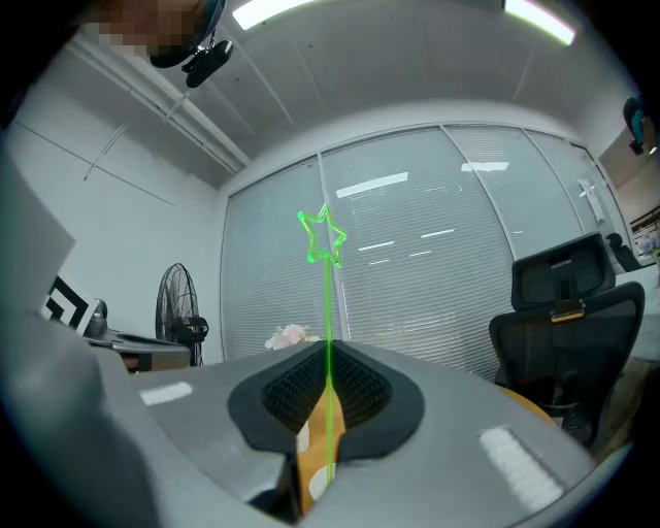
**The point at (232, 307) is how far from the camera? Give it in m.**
1.187 meters

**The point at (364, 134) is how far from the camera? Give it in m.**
1.119 meters

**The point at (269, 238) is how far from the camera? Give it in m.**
1.201 meters

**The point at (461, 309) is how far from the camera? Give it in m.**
0.680 meters

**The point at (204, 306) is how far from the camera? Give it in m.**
1.209 meters

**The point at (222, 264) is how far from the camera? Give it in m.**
1.341 meters

